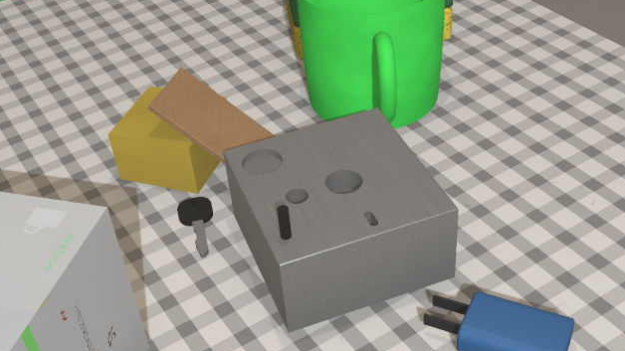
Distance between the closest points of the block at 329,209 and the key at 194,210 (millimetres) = 12
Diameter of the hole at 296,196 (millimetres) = 11
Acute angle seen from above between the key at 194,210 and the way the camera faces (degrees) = 9
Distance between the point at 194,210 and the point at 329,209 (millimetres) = 104
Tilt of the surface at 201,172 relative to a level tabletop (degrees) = 90
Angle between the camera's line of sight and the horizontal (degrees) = 40
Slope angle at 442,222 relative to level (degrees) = 90
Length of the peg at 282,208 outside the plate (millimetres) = 17
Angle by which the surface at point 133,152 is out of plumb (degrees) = 0
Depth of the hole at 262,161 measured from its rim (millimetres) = 4
